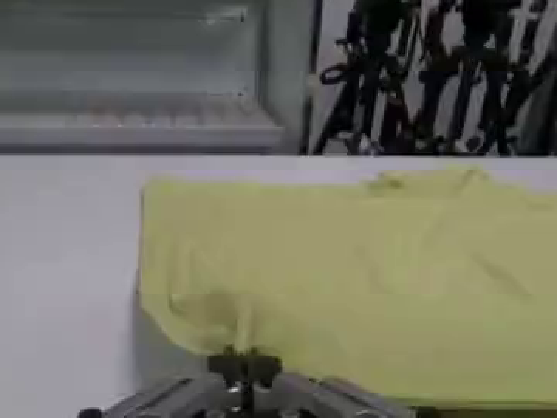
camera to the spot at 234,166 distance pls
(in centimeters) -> The spot at 234,166 appears at a camera distance of 66.9 cm.
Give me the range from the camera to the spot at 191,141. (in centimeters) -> The spot at 191,141 sits 111.0 cm from the camera.
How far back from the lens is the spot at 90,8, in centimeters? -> The spot at 90,8 has a depth from the camera of 131.2 cm.
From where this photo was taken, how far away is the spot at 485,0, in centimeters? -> Relative to the camera, the spot at 485,0 sits at a depth of 132.1 cm.
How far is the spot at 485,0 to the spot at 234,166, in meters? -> The vector from the spot at 485,0 to the spot at 234,166 has a length of 0.957 m.
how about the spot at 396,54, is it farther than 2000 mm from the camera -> No.
